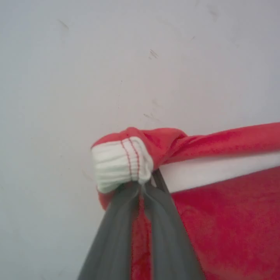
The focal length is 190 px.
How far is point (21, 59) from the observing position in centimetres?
31.6

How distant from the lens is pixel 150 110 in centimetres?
30.3

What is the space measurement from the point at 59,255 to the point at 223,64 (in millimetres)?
508

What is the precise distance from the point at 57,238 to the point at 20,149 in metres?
0.195

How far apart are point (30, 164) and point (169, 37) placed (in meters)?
0.324

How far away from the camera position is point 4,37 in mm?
309

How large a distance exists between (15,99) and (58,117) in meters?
0.058

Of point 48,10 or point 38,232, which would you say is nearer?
point 48,10

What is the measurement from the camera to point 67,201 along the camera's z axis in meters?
0.340

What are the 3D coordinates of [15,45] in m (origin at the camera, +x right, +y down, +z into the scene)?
(-0.208, -0.158, 0.315)

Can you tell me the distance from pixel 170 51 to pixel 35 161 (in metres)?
0.300

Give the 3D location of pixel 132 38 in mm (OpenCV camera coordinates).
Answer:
(-15, -183, 340)

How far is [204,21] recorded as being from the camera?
0.359 m

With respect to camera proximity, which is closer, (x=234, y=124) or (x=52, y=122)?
(x=52, y=122)

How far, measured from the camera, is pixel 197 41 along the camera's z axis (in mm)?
361

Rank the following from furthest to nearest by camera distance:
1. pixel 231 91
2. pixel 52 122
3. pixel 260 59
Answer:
pixel 260 59, pixel 231 91, pixel 52 122

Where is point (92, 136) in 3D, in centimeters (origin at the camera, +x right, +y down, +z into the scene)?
(-7.3, -0.5, 30.1)

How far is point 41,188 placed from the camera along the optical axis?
1.044 feet

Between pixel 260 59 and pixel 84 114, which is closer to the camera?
pixel 84 114

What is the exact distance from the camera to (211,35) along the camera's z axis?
14.33 inches

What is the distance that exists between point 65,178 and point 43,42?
0.751ft

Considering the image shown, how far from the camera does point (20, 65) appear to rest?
0.314m

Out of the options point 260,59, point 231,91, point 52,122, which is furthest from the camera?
point 260,59
